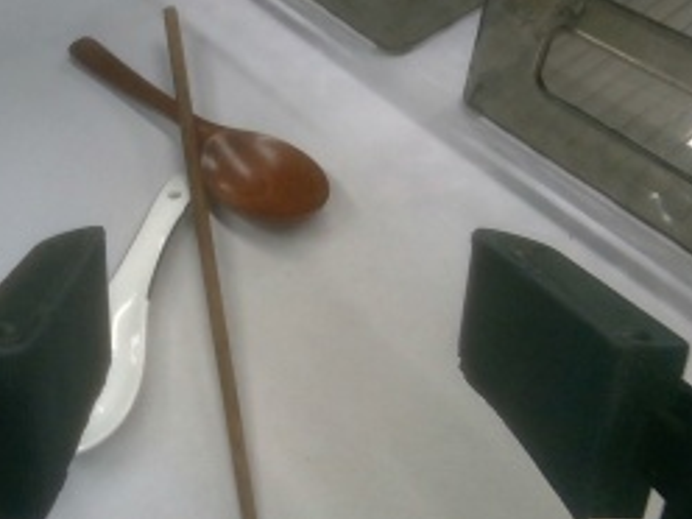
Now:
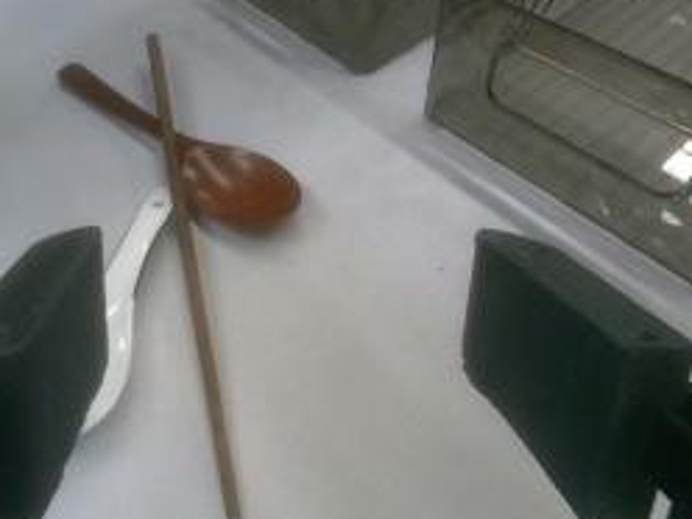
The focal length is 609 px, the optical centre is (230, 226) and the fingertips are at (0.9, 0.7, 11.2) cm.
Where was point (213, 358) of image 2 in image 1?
[232, 365]
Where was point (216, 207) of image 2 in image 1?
[237, 199]
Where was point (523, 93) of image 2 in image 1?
[572, 79]
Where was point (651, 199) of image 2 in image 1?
out of view
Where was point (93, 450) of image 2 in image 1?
[105, 462]
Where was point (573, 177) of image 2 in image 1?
[626, 175]
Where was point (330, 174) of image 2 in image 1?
[360, 165]
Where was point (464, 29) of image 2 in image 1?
[512, 7]
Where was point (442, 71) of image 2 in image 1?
[485, 53]
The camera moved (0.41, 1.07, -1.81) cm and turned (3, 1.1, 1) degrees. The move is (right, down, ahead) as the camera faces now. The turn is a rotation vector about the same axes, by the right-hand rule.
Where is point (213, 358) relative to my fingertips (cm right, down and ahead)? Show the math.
Same point in image 1: (232, 365)
Lens distortion: small
Without the rotation = (232, 365) rotated by (-3, -1.1, -1) degrees = (223, 399)
Shift in y = 399 − 358 = 41 px
Pixels from centre = 399 − 226 = 173 px
Depth = (focal length × move down − pixels from centre × move ahead) ÷ shift = (609 × 1.07 − 173 × (-1.81)) ÷ 41 = (651.63 − (-313.13)) ÷ 41 = 964.76 ÷ 41 = 23.5 cm
Right of the camera = (x − centre x) × depth ÷ focal length = (213 − 230) × 23.5 ÷ 609 = -0.7 cm
Down from the camera = (y − centre y) × depth ÷ focal length = (358 − 226) × 23.5 ÷ 609 = 5.1 cm
Offset = (right, down, depth) − fingertips = (-0.7, 5.1, 23.5) − (0.9, 0.7, 11.2) = (-1.6, 4.4, 12.3) cm
Between the fingers? no
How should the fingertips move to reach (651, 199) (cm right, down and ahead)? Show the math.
Same point in image 1: out of view, so can't triangulate
Estimated depth ≈ 22.3 cm
Right of the camera ≈ 15.6 cm
Down from the camera ≈ -1.0 cm
Offset = (right, down, depth) − fingertips = (15.6, -1.0, 22.3) − (0.9, 0.7, 11.2) = (14.7, -1.7, 11.1) cm
Between the fingers? no
